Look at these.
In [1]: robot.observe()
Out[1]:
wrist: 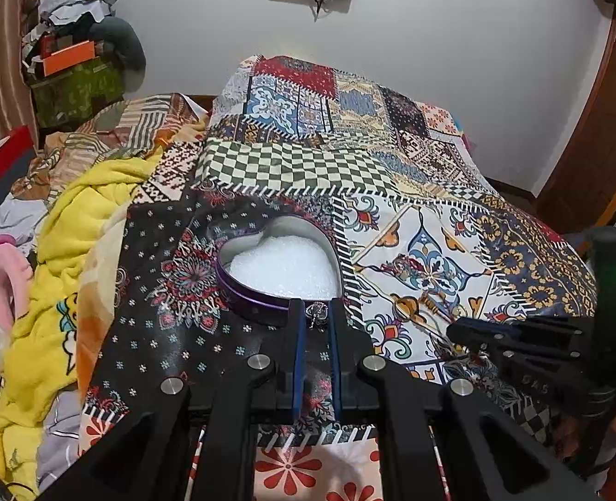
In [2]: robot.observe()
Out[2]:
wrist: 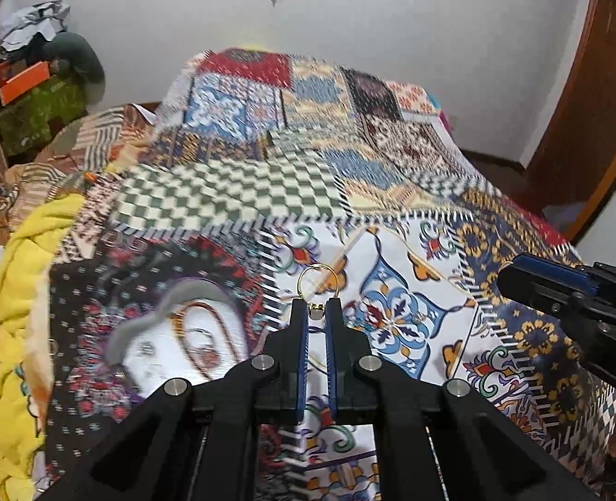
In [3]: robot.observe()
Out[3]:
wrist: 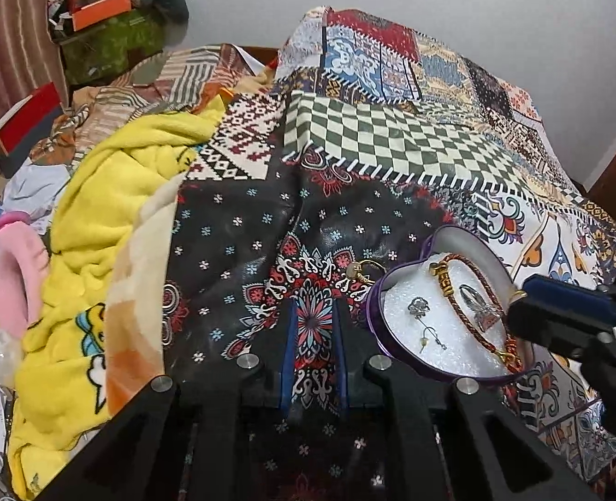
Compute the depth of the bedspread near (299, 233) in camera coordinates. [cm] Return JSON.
{"result_cm": 16.7}
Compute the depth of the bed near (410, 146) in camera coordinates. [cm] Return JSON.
{"result_cm": 23.1}
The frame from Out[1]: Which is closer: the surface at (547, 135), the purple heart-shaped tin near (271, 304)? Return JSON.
{"result": "purple heart-shaped tin near (271, 304)"}
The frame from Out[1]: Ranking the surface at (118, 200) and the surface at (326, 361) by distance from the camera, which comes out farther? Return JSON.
{"result": "surface at (118, 200)"}
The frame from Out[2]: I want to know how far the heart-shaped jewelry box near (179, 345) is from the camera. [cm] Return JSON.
{"result_cm": 16.7}
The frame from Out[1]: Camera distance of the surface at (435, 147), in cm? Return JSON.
{"result_cm": 70.3}
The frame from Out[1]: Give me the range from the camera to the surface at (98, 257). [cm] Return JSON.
{"result_cm": 25.3}
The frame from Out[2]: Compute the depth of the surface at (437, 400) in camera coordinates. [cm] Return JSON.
{"result_cm": 6.5}
